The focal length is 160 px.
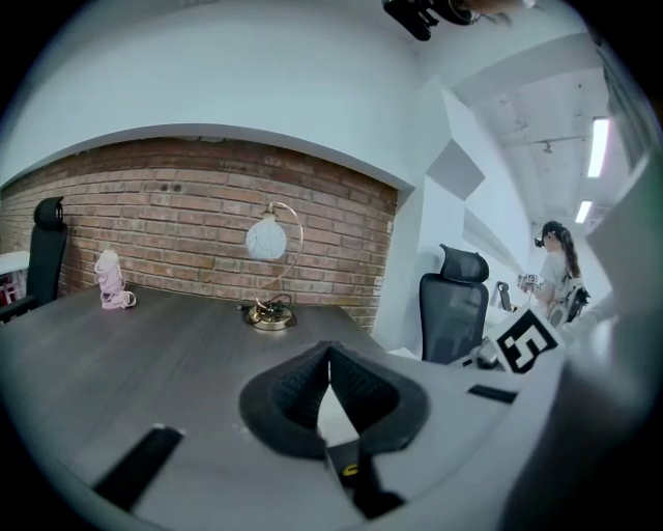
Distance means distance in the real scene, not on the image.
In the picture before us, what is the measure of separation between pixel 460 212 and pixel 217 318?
1308 millimetres

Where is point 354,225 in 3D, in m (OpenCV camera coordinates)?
(0.121, -0.200, 0.755)

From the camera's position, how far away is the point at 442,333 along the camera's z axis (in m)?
0.576

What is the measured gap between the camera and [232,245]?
1.911ft

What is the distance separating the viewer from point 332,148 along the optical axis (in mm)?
526

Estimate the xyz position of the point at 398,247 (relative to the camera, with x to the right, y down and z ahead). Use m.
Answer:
(0.359, -0.098, 0.786)

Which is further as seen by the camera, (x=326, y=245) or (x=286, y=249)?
(x=326, y=245)

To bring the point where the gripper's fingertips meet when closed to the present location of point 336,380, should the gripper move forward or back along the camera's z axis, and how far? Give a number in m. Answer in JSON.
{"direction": "back", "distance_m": 0.021}

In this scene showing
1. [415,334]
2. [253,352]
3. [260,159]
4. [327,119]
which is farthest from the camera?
[415,334]

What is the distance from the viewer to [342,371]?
0.274 ft

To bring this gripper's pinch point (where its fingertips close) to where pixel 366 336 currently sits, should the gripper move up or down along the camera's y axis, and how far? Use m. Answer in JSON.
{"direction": "down", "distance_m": 0.199}

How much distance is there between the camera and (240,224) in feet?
1.910

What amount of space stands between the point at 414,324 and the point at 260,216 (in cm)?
89.5

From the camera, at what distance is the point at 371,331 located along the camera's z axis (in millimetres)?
894

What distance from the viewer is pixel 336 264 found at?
75.1 centimetres

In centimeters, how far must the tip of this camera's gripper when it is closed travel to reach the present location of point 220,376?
31.5

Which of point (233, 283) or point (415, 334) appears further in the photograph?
point (415, 334)

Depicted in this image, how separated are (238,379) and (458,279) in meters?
0.878

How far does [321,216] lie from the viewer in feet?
2.273

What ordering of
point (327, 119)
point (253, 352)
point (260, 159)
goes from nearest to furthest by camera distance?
point (253, 352) < point (327, 119) < point (260, 159)

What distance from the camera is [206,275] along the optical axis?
55.8cm

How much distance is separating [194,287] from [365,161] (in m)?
0.905

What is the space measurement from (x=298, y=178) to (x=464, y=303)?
97.4cm

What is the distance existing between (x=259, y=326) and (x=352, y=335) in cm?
31.4

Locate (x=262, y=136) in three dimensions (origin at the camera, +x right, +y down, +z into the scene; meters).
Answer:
(-0.257, -0.491, 0.465)

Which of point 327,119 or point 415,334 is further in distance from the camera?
point 415,334

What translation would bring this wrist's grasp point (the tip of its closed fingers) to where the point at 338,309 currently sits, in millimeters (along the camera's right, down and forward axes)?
(29, 157, 624)
